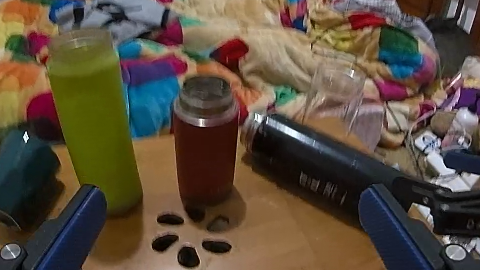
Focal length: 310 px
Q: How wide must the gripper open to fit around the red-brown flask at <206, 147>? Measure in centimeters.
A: Approx. 5.7 cm.
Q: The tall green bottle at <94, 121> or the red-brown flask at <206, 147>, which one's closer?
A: The tall green bottle.
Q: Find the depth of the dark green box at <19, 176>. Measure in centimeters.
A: Approx. 24.0 cm.
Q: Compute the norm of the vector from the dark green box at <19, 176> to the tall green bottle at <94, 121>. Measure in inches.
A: Approx. 4.6 in.
